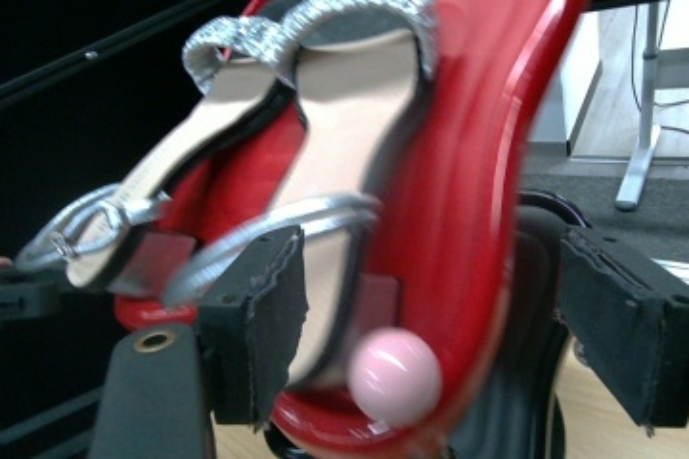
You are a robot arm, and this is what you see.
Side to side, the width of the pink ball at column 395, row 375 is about 3.4 cm.
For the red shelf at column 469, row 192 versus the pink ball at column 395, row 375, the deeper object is the red shelf.
